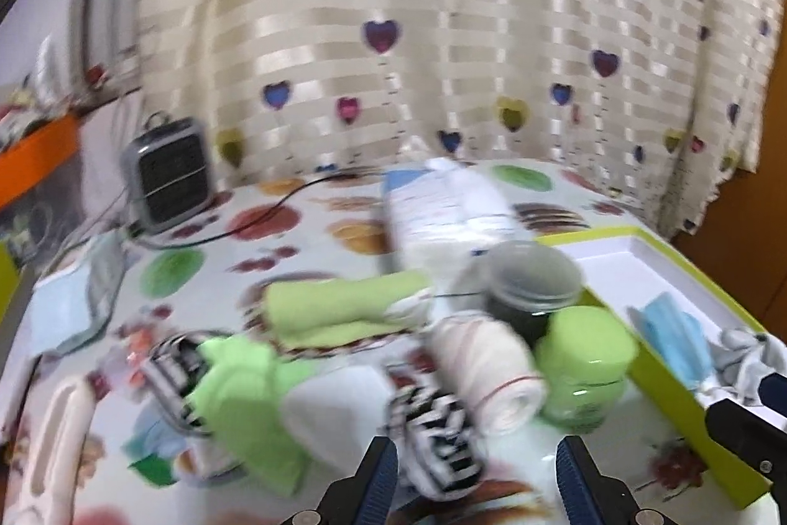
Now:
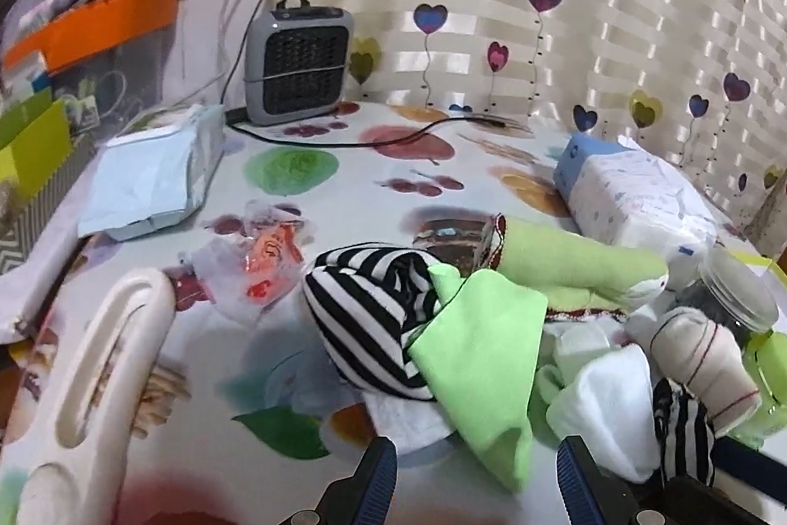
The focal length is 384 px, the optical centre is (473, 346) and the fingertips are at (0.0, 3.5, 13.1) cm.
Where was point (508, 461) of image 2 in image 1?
[275, 474]
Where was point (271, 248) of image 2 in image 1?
[140, 347]
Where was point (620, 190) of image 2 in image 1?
[400, 219]
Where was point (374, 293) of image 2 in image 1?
[170, 371]
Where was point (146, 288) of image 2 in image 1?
[75, 390]
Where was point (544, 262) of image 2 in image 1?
[296, 315]
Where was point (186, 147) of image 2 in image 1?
[85, 280]
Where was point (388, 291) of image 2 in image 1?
[180, 367]
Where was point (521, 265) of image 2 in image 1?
[282, 321]
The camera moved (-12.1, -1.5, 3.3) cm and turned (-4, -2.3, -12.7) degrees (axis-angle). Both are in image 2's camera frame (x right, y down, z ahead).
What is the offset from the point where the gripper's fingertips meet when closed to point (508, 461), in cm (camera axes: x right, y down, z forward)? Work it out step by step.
Same point in image 1: (275, 474)
Lens distortion: too large to triangulate
Depth by eye ~ 14.5 cm
Right of the camera ~ 1.4 cm
Down from the camera ~ 4.5 cm
Offset = (right, down, depth) - fingertips = (1.4, 4.5, 14.5) - (0.0, 3.5, 13.1) = (1.4, 1.0, 1.4) cm
Would the fingertips close on that exact spot? maybe
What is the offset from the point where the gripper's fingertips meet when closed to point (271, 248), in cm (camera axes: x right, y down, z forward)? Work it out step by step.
Same point in image 1: (140, 347)
Lens distortion: too large to triangulate
Depth by eye ~ 17.2 cm
Right of the camera ~ -10.3 cm
Down from the camera ~ -5.0 cm
Offset = (right, down, depth) - fingertips = (-10.3, -5.0, 17.2) - (0.0, 3.5, 13.1) = (-10.3, -8.5, 4.1) cm
Would the fingertips close on that exact spot? no
